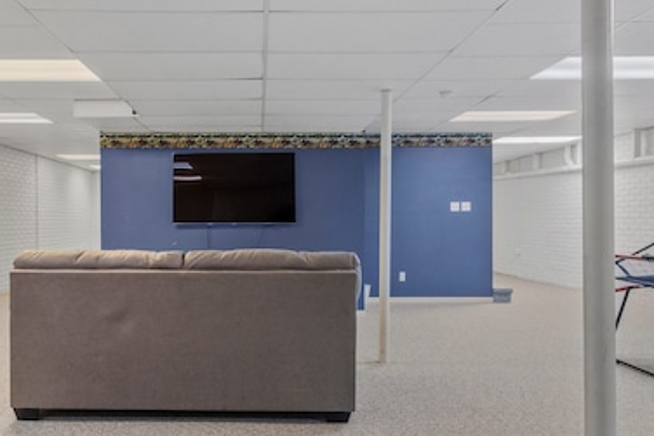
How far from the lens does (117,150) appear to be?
7262 mm

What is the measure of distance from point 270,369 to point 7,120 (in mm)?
4894

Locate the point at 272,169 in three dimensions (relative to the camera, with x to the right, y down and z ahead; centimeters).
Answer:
(-73, -63, 739)

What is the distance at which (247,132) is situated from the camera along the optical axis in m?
7.42

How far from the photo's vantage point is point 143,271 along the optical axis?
2.99m

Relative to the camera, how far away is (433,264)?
7815mm

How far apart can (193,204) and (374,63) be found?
152 inches

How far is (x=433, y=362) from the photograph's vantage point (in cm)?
445

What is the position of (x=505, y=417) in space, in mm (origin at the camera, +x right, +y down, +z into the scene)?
(964, 1099, 3231)

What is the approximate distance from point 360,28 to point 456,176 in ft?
15.4

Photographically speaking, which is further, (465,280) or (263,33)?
(465,280)

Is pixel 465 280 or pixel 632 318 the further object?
pixel 465 280

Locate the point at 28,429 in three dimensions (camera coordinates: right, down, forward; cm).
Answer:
(-155, 110, 280)

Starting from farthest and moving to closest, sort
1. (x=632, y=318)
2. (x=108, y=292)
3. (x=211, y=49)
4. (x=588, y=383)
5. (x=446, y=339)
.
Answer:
(x=632, y=318)
(x=446, y=339)
(x=211, y=49)
(x=108, y=292)
(x=588, y=383)

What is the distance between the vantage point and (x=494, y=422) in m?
3.15

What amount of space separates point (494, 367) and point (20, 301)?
326 cm

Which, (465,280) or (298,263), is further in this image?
(465,280)

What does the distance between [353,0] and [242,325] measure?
5.89 ft

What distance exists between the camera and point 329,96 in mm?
5283

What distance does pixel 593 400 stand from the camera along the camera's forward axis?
175cm

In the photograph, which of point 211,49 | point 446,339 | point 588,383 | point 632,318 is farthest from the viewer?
point 632,318

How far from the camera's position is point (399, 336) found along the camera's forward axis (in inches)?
213

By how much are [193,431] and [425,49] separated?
277cm
